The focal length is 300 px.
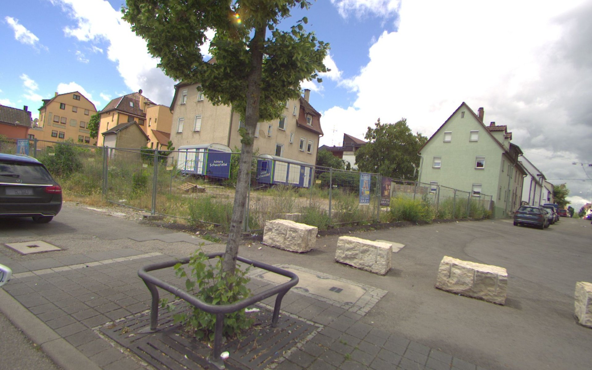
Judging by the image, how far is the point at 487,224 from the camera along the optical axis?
68.0 feet

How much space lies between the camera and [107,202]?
10587 mm

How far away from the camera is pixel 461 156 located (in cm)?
3013

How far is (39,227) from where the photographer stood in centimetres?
648

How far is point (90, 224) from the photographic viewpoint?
7.46m

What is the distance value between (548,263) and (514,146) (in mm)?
31472

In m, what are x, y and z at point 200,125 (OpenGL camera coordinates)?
(-9.62, 6.52, -30.12)

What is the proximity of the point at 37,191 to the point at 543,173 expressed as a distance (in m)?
71.0

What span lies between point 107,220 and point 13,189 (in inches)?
96.3

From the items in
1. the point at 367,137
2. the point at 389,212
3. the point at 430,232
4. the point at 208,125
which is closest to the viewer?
the point at 430,232

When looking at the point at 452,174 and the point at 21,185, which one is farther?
the point at 452,174

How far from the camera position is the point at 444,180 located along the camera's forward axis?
30988 mm

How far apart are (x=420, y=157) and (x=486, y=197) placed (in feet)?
42.3

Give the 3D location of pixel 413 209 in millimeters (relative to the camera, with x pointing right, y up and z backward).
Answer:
(5366, -702, -14088)

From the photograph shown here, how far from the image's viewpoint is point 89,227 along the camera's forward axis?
712cm

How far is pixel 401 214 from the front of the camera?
45.7 feet

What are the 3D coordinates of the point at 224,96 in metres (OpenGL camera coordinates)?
(-0.80, 1.01, -3.33)

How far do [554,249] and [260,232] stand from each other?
505 inches

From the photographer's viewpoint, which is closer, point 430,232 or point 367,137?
point 430,232

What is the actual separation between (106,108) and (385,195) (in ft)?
224

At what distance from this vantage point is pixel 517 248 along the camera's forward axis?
37.4 ft

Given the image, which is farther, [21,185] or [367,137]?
[367,137]

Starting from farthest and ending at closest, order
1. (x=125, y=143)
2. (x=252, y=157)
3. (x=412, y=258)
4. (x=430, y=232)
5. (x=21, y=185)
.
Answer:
1. (x=125, y=143)
2. (x=430, y=232)
3. (x=412, y=258)
4. (x=21, y=185)
5. (x=252, y=157)
